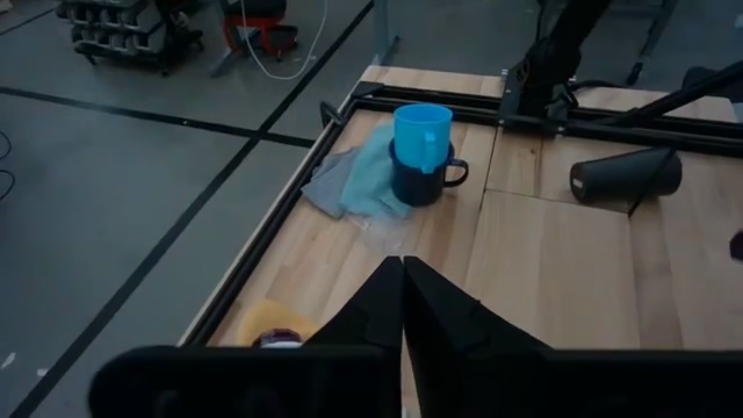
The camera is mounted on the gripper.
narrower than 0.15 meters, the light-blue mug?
Yes
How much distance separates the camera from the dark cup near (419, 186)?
0.589 meters
